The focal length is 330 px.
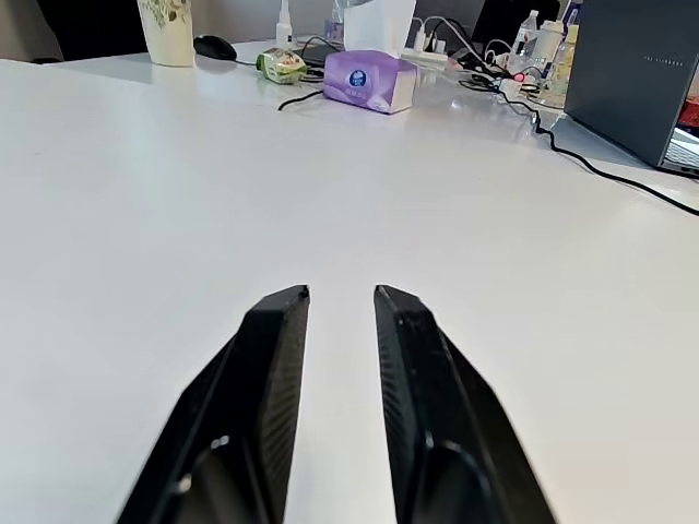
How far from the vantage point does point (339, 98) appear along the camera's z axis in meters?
0.49

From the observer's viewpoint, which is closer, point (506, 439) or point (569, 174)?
point (506, 439)

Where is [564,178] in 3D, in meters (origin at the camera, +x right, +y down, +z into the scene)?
(0.223, -0.109, 0.349)

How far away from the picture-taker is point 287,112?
0.42 m

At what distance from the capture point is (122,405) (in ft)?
0.38

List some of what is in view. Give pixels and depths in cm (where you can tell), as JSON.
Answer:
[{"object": "dark computer mouse", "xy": [215, 46], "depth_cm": 64.3}, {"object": "purple tissue box", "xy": [370, 82], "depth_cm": 46.6}, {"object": "black cable", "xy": [612, 176]}, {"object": "patterned cup", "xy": [167, 16], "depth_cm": 49.9}, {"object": "dark case", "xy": [634, 76]}]

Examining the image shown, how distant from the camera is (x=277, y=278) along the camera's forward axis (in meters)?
0.18

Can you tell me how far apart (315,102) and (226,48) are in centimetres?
31.0

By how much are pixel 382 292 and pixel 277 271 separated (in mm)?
105

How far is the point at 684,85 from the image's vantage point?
371 mm

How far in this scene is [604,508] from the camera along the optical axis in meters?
0.11

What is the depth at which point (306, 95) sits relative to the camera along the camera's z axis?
20.20 inches

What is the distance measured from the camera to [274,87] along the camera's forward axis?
518 millimetres

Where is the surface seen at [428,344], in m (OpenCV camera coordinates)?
(0.015, 0.012, 0.066)

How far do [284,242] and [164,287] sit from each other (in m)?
0.07

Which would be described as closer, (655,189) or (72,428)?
(72,428)

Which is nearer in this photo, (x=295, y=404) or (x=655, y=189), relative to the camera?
(x=295, y=404)

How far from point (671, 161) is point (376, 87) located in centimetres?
40.2
